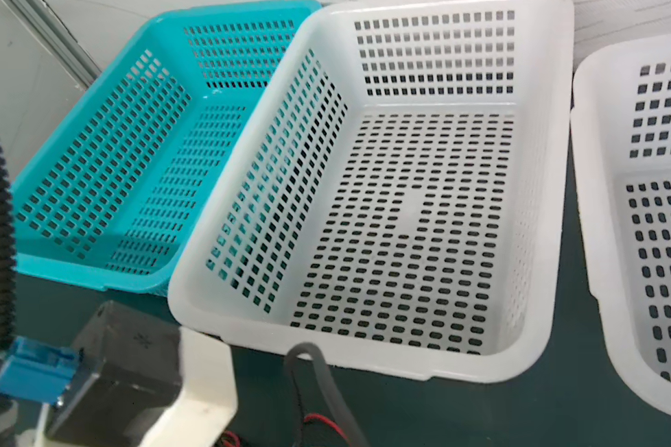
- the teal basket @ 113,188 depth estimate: 55 cm
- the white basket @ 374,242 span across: 26 cm
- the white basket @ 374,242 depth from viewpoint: 44 cm
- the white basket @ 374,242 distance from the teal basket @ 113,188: 34 cm
